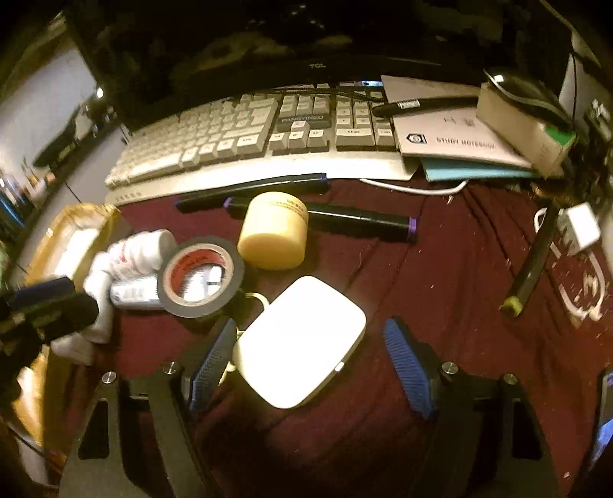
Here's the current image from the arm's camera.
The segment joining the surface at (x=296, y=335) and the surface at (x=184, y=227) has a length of 15.1 cm.
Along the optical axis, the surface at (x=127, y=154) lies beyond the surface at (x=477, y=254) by 14.0 cm.
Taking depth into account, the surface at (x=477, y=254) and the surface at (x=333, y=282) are 10.2 cm apart.
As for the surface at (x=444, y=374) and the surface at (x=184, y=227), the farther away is the surface at (x=184, y=227).
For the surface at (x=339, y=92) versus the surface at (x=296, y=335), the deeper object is the surface at (x=339, y=92).
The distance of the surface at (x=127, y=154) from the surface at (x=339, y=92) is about 33.1 cm.
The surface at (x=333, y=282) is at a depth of 14.0 cm.
